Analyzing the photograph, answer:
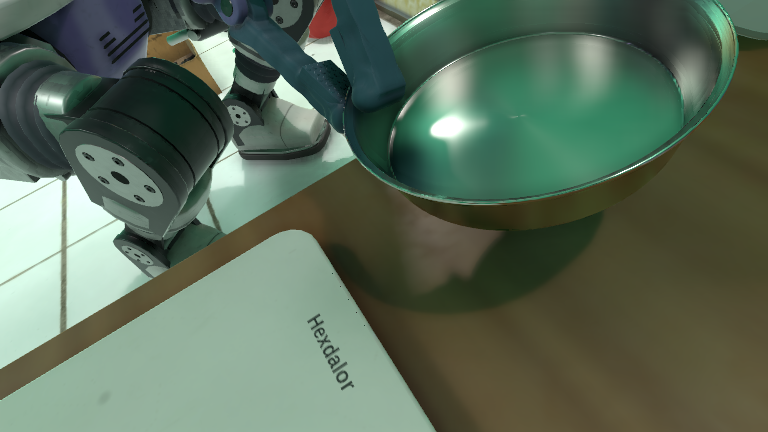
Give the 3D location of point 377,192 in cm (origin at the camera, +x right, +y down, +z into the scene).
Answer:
(-0.4, -1.5, 27.7)

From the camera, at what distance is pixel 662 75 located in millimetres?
191

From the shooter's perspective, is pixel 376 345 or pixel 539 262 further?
pixel 539 262

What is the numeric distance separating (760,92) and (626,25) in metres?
0.105

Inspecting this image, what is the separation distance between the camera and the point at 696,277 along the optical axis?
19.1cm

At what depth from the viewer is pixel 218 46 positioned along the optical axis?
4.551ft

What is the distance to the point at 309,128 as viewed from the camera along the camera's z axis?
2.860 ft

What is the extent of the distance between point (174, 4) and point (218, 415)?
26.82 inches

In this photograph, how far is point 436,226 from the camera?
9.72 inches

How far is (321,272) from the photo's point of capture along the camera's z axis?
22.4 cm

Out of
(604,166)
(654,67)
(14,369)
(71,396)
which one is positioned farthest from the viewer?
(14,369)

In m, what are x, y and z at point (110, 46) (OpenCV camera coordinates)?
(-0.360, -0.223, 0.589)

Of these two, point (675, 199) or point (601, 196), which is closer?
point (601, 196)

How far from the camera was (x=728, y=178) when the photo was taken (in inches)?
8.56

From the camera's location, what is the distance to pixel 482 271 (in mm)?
221

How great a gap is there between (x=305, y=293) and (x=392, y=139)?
3.46 inches

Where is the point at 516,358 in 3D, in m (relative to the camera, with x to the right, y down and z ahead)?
(0.056, 0.060, 0.189)

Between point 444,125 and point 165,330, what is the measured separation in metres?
0.174

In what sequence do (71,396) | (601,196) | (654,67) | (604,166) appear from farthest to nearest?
1. (71,396)
2. (654,67)
3. (604,166)
4. (601,196)

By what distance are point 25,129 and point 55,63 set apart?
0.283 ft

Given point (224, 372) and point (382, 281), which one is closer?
point (224, 372)

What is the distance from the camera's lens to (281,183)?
2.826ft

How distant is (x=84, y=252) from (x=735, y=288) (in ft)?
3.349
